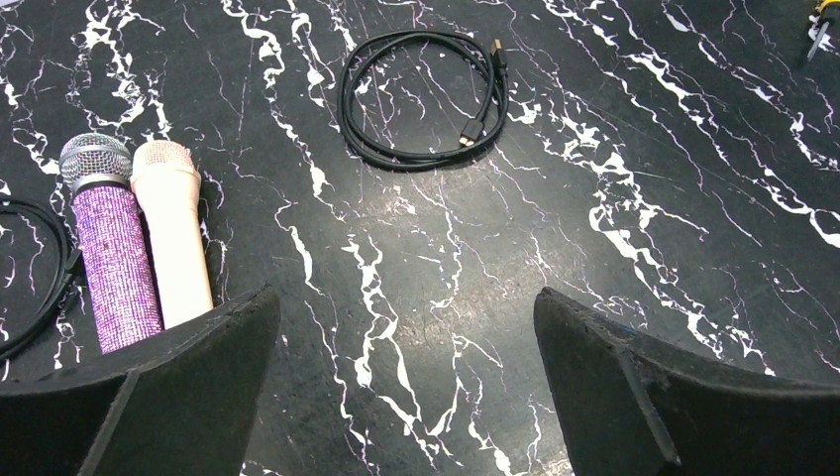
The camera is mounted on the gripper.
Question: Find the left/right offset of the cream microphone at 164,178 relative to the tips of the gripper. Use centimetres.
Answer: 18.6 centimetres to the left.

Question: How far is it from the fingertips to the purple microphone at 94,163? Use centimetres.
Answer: About 30.9 centimetres.

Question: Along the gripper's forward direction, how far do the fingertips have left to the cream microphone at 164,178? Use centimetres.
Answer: About 16.3 centimetres.

